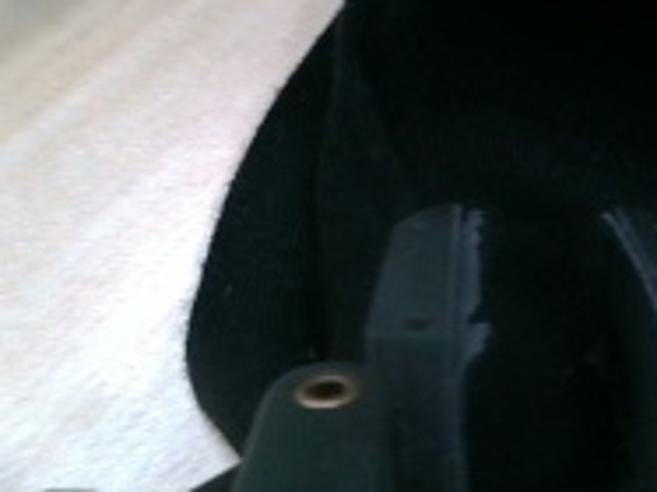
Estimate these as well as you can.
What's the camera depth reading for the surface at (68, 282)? 11.2 cm or so.
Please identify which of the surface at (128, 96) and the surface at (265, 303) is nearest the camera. The surface at (265, 303) is closest.
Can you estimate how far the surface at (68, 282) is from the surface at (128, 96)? Best guess: 3.2 cm.
